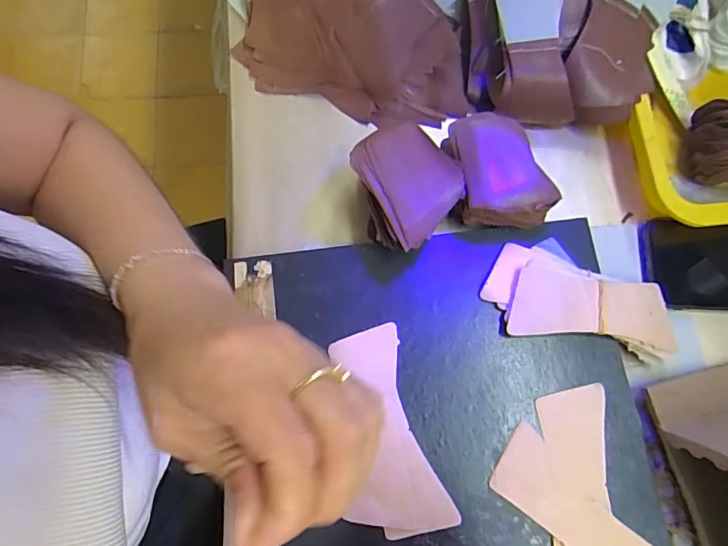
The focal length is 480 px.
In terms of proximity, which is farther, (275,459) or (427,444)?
(427,444)

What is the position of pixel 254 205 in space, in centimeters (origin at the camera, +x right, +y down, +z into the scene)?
(-9.8, -6.0, 43.1)

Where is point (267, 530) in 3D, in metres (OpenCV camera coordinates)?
(-0.030, 0.079, 0.149)

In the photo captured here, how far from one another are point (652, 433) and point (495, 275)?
0.579 ft

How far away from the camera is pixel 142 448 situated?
34.3 cm

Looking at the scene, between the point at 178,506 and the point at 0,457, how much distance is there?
230 mm

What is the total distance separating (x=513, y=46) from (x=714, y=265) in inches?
24.06

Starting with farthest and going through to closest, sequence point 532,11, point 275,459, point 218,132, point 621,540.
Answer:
1. point 218,132
2. point 532,11
3. point 621,540
4. point 275,459

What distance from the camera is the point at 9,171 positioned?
0.899 feet

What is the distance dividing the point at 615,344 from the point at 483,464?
0.462 feet

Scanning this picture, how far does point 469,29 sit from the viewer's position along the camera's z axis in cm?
44.4

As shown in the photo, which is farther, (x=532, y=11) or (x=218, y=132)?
(x=218, y=132)

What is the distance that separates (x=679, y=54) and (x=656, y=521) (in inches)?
15.74

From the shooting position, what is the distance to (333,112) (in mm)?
450

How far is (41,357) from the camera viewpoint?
212mm

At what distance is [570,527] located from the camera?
344 mm

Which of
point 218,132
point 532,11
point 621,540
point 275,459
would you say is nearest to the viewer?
point 275,459

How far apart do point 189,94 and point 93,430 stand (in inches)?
47.32

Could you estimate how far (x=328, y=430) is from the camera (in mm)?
155

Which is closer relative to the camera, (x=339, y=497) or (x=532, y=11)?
(x=339, y=497)

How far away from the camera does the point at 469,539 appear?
0.346 metres

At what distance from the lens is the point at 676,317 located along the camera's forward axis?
1.358 ft

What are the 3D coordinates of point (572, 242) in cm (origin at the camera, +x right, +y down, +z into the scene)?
(17.5, -2.5, 40.6)
